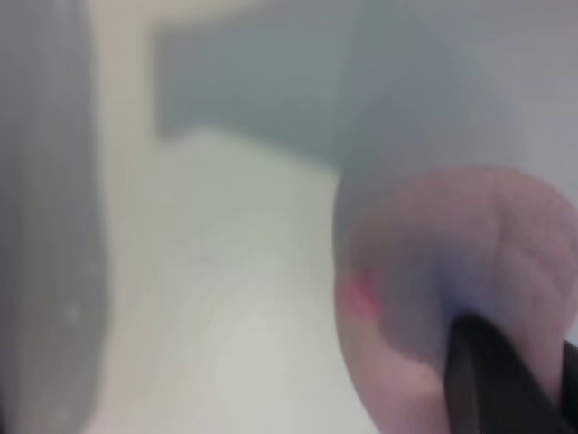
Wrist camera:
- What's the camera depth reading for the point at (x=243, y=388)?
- 0.129 m
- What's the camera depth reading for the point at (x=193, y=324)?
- 0.126 m
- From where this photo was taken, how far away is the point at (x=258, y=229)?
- 0.122 m
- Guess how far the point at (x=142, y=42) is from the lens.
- 0.114 m
